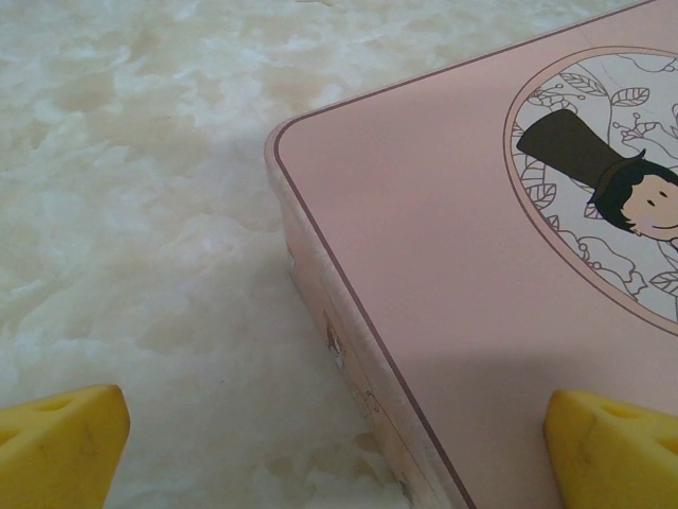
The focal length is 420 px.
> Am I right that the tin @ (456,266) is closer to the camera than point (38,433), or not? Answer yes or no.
No
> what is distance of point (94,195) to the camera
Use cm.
I'd say 22.7 centimeters.
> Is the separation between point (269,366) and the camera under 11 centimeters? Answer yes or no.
No
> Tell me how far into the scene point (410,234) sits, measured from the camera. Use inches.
I'd estimate 4.7 inches.
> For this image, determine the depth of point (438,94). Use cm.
I'd say 14.4 centimeters.
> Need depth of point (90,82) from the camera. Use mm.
Somewhere near 269 millimeters.
